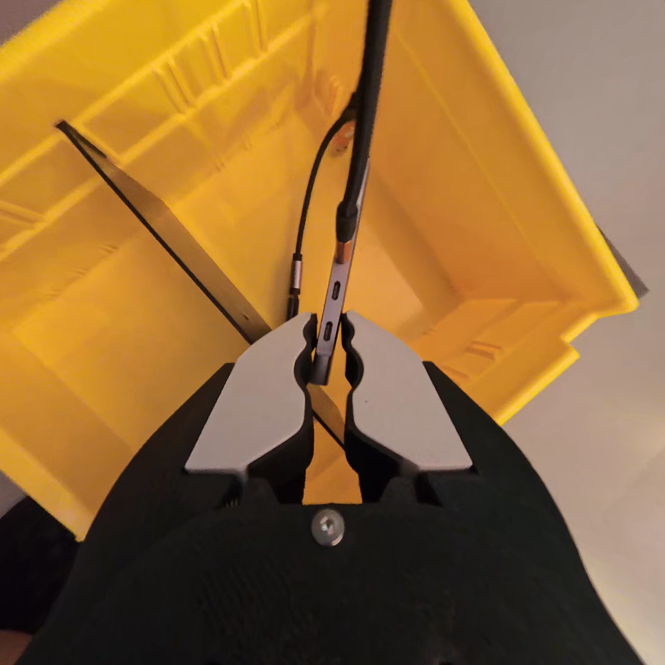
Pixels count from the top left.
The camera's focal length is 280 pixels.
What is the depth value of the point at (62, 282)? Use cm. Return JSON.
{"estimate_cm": 17.7}

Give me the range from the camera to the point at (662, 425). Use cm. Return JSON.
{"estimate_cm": 25.7}

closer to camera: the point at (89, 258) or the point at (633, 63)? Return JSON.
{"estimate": "point at (89, 258)"}

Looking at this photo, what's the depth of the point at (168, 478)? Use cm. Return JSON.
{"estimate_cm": 6.2}

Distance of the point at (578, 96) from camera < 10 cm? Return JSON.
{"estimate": false}

